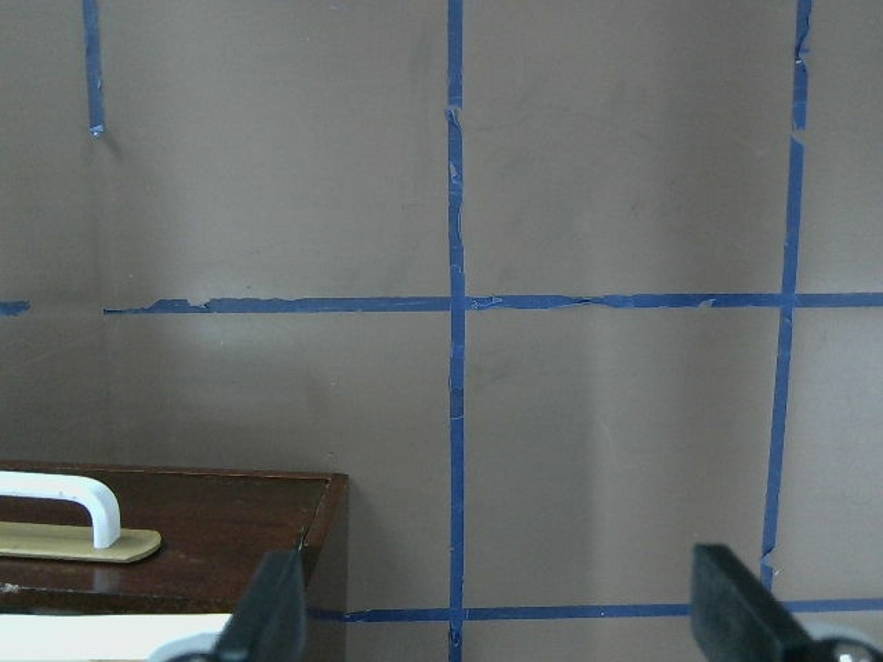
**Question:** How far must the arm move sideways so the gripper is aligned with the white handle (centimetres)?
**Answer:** left 18.3 cm

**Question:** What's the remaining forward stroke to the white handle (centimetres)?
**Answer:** 14.5 cm

